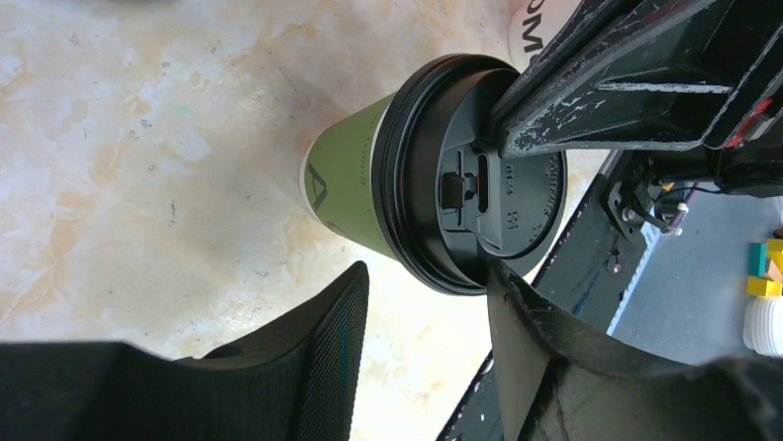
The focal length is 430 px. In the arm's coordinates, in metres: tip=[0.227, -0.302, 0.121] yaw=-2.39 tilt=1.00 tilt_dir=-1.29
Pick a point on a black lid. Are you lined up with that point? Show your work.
Black lid: at (467, 204)
Where the gripper would land if it went straight down: (426, 270)
Gap right in the image ≈ 0.005 m
Gap up in the image ≈ 0.023 m
Image right, in the arm's axes = (cos(yaw), sin(yaw)) = (cos(-2.39), sin(-2.39)) = (-0.731, -0.683)
Image up, in the arm's axes = (-sin(yaw), cos(yaw)) = (0.683, -0.731)
Move = gap right × image right + gap up × image up = 0.005 × (-0.731, -0.683) + 0.023 × (0.683, -0.731) = (0.012, -0.020) m
New position = tip + move = (0.227, -0.302) + (0.012, -0.020) = (0.239, -0.322) m
Length of the move = √(0.012² + (-0.020)²) = 0.023 m
Lined up (within 0.02 m)? 0.023 ≥ 0.02, so no
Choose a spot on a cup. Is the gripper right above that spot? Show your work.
Cup: at (540, 19)
Where the gripper would land if it went straight down: (426, 270)
Gap right in the image ≈ 0.148 m
Gap up in the image ≈ 0.150 m
Image right, in the arm's axes = (cos(yaw), sin(yaw)) = (cos(-2.39), sin(-2.39)) = (-0.731, -0.683)
Image up, in the arm's axes = (-sin(yaw), cos(yaw)) = (0.683, -0.731)
Move = gap right × image right + gap up × image up = 0.148 × (-0.731, -0.683) + 0.150 × (0.683, -0.731) = (-0.006, -0.211) m
New position = tip + move = (0.227, -0.302) + (-0.006, -0.211) = (0.221, -0.513) m
Length of the move = √((-0.006)² + (-0.211)²) = 0.211 m
Lined up (within 0.02 m)? 0.211 ≥ 0.02, so no
